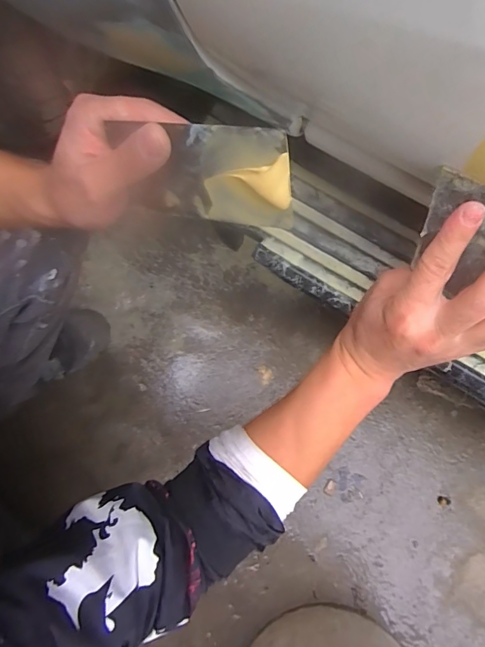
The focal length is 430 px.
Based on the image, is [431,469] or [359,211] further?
[431,469]

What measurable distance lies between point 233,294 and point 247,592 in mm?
460

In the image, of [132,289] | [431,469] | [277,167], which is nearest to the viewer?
[277,167]

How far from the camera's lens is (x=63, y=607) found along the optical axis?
25.4cm

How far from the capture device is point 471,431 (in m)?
0.66

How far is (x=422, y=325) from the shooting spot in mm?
270

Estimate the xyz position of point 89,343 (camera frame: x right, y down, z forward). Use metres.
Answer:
(-0.244, 0.032, 0.678)

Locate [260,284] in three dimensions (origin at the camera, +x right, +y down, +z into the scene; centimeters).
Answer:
(3.1, -6.7, 72.7)

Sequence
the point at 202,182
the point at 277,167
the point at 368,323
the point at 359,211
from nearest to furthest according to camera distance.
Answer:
1. the point at 277,167
2. the point at 202,182
3. the point at 368,323
4. the point at 359,211

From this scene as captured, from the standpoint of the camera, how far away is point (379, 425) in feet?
2.19

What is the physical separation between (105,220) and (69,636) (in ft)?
0.82

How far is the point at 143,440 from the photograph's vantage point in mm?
683

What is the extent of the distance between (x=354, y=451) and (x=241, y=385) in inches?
8.00

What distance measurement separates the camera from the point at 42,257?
0.39 meters

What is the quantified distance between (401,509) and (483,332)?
1.575ft

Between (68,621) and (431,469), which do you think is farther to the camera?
(431,469)

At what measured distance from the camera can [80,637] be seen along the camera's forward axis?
0.824 ft

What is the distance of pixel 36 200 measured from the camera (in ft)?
0.94

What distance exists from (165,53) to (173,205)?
0.381 ft

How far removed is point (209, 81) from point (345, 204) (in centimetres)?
17.2

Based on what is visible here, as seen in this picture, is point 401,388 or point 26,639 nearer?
point 26,639

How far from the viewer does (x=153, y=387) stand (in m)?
0.70

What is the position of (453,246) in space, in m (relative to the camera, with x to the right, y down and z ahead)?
(0.127, -0.047, 0.256)
